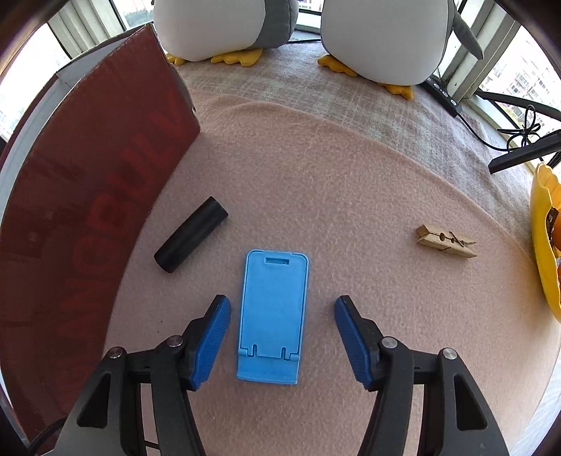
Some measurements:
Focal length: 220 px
What's the distance from my viewpoint to point (227, 341)? ~11.9 centimetres.
Give me the range from the camera to point (151, 303). ~12.3 centimetres.
Let me know the depth of point (112, 148). ~7.9 centimetres.
what depth is point (275, 274) at ~12.2 centimetres.
What's the distance from my viewpoint to point (303, 277)? ~12.2 centimetres.
